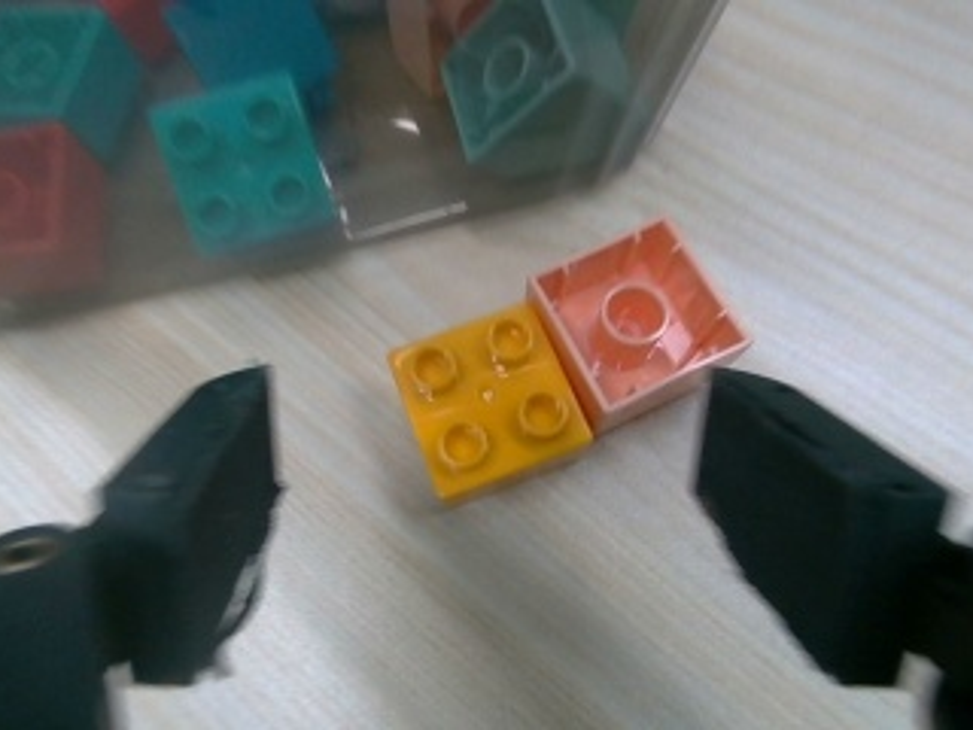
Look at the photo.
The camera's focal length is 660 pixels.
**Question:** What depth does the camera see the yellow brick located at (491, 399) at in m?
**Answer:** 0.129 m

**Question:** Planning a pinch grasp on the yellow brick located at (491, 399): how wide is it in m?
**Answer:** 0.031 m

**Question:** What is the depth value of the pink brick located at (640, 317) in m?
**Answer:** 0.132 m

